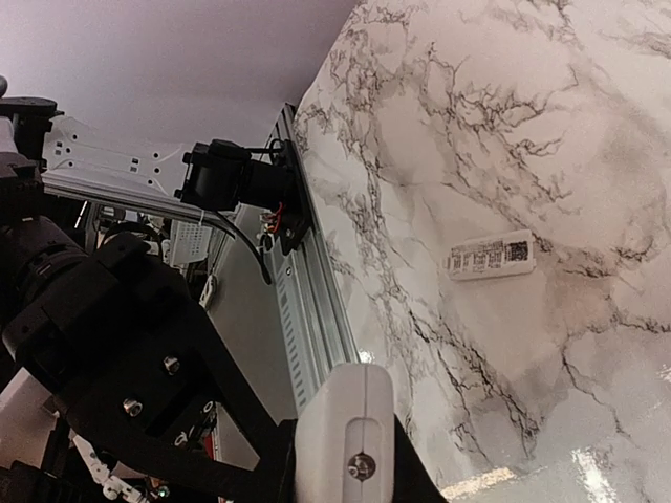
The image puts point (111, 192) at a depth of 66.5 cm.
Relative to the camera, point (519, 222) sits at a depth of 18.2 cm.
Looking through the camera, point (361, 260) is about 31.6 cm away.
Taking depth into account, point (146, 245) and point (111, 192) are 68.2 cm apart.
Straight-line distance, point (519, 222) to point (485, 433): 11.9 cm.
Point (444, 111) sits 25.2 cm from the camera.
